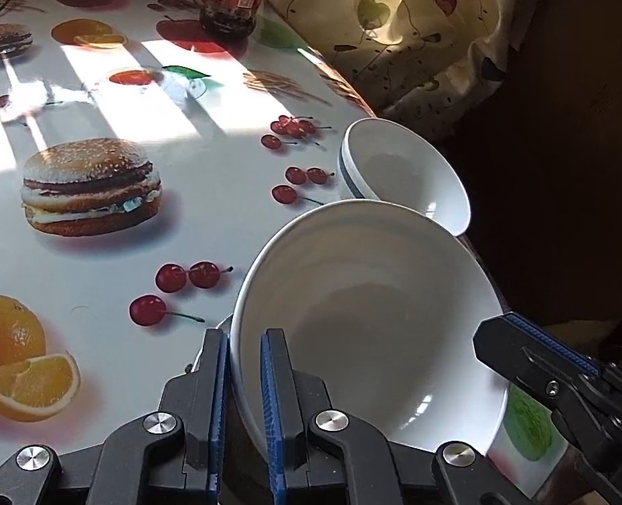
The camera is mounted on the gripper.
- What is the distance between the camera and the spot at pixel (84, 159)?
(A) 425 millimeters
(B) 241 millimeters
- B
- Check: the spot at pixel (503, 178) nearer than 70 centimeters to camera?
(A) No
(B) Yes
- A
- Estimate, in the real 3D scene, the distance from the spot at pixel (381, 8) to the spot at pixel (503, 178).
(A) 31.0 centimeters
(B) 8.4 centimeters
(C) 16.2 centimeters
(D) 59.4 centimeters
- D
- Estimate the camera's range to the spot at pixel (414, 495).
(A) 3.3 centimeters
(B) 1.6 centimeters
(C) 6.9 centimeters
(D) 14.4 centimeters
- C
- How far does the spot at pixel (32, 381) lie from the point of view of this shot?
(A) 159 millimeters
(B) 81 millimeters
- A
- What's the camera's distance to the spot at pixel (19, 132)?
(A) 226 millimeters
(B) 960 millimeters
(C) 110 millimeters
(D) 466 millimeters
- A
